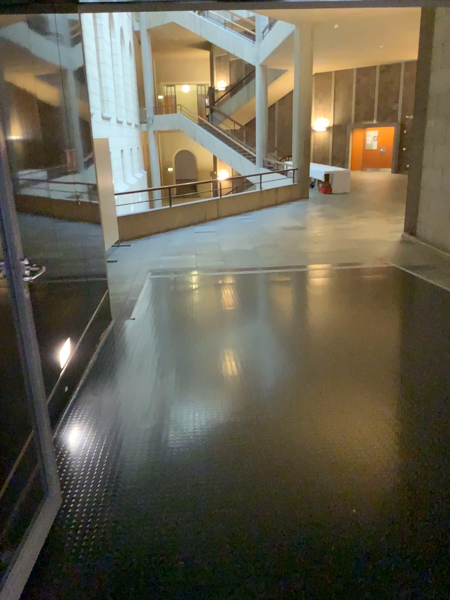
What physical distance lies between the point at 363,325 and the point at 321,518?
253cm

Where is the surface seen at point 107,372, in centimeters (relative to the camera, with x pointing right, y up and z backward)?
(-86, -59, -368)

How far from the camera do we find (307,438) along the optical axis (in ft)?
8.81

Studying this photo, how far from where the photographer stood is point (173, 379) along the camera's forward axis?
3.53 metres

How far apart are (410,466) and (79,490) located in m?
1.57

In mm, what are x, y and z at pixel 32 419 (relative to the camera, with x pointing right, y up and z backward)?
(-756, -499, -1972)

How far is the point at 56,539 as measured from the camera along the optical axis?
1986mm

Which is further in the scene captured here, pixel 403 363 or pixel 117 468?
pixel 403 363

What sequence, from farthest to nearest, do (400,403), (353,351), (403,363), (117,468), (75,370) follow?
(353,351), (403,363), (75,370), (400,403), (117,468)

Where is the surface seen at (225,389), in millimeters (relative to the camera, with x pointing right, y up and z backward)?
(6, -644, -3357)

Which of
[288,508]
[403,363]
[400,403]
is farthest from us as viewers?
[403,363]

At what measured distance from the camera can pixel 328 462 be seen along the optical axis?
8.10ft

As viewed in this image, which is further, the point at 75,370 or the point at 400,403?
the point at 75,370

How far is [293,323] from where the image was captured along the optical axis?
15.0 ft

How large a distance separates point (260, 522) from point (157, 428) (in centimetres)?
96

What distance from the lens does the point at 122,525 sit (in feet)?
6.81

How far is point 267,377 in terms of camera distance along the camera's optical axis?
11.5ft

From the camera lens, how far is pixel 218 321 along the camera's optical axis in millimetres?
4715

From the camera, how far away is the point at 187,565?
1866 millimetres

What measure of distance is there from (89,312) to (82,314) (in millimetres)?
88

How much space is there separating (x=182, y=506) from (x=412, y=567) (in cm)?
94

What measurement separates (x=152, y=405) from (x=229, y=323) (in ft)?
5.40

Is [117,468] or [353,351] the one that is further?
[353,351]
